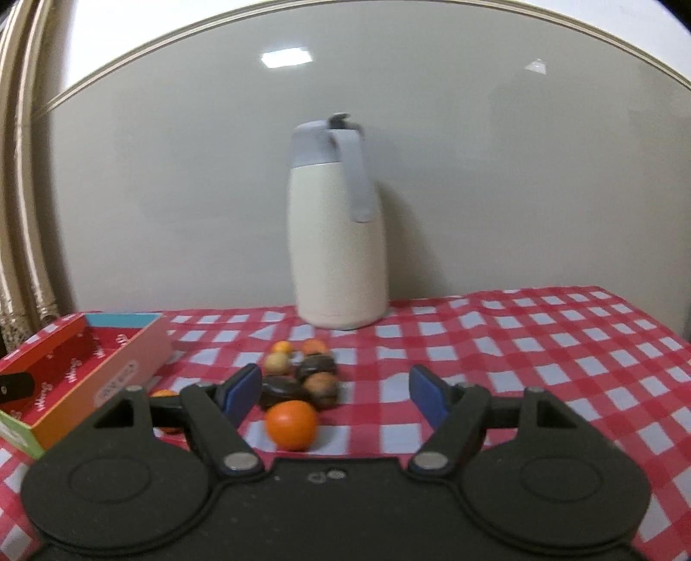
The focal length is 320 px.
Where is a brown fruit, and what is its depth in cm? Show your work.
Location: (322, 384)
Edges: (315, 373), (333, 407)
Span in the image = √((333 − 315)² + (407 − 373)²) = 38 px
True span ≈ 3.3 cm
Distance = focal length × true span ÷ span in the image = 320 × 3.3 ÷ 38 = 27.8 cm
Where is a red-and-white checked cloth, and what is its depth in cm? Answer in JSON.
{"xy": [577, 341], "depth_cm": 30.9}
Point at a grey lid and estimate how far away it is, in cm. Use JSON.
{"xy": [327, 141], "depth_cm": 34.8}
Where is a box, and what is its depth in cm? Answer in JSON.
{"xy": [80, 361], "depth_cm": 35.4}
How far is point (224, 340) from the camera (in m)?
0.42
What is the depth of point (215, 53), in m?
0.43
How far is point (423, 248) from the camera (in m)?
0.52
